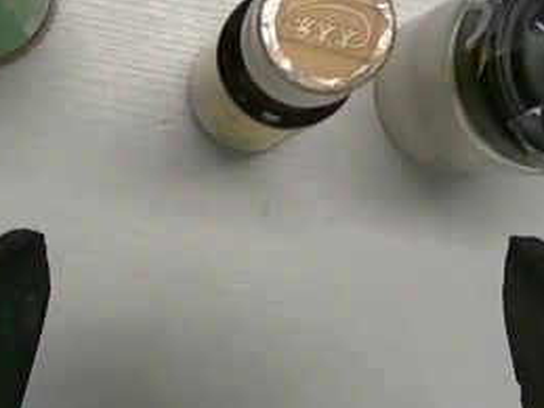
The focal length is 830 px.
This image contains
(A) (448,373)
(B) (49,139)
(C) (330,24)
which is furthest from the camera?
(A) (448,373)

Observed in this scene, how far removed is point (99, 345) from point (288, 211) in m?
0.085

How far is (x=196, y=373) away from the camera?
12.24 inches

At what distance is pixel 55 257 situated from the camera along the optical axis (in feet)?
0.992

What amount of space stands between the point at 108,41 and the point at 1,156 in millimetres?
57

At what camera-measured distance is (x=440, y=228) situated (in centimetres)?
32.2

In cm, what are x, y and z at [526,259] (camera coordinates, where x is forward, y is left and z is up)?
(13.3, -4.1, -0.9)

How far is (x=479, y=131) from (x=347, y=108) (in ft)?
0.299

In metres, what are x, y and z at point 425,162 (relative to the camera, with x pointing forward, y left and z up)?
(0.313, -0.059, 0.016)

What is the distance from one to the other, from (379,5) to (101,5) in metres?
0.167

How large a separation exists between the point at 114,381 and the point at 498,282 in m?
0.152

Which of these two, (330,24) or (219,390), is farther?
(219,390)

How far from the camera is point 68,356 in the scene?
0.304 m

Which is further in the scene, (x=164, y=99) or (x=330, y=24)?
(x=164, y=99)

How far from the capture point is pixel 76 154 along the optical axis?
0.302 metres

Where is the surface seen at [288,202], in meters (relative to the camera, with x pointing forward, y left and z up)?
(0.313, -0.007, 0.001)

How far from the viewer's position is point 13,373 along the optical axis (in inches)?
5.41

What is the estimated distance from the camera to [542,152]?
0.693 ft

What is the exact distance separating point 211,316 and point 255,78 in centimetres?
14.9

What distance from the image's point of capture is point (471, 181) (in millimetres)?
323

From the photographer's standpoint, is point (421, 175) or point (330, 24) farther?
point (421, 175)

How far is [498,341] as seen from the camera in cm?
32.7

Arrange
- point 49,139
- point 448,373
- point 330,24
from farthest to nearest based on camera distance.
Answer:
point 448,373, point 49,139, point 330,24
